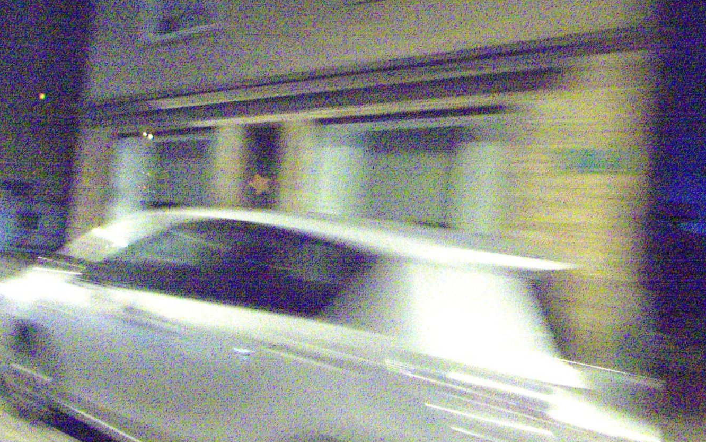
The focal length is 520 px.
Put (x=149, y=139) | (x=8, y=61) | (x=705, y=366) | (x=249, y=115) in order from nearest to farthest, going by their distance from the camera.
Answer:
(x=249, y=115), (x=149, y=139), (x=705, y=366), (x=8, y=61)

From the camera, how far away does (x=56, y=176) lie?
50.9 ft

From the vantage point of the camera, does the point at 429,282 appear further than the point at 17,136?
No

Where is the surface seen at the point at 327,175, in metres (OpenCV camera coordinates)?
(-0.37, -0.63, 7.57)

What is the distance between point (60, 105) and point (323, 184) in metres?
11.9

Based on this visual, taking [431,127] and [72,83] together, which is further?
[72,83]

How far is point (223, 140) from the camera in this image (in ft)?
26.6

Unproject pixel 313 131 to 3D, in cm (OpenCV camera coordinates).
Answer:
(-55, -119, 732)

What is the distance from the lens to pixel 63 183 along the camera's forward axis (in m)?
15.7

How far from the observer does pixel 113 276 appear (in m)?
3.23

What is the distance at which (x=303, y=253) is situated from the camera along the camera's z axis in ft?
8.28

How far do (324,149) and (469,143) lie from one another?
211cm

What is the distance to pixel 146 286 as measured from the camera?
3262 mm

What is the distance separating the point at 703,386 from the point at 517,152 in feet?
18.4

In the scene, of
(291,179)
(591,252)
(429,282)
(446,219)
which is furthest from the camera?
(291,179)

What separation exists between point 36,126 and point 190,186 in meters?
8.79

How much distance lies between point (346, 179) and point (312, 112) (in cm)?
100

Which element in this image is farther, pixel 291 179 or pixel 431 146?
pixel 291 179

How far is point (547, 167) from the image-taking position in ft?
18.5

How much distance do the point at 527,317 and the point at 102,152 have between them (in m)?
9.67

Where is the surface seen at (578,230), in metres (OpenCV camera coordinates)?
(2.29, 0.10, 5.42)

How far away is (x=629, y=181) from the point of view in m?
5.65

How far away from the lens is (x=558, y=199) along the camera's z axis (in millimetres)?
5538
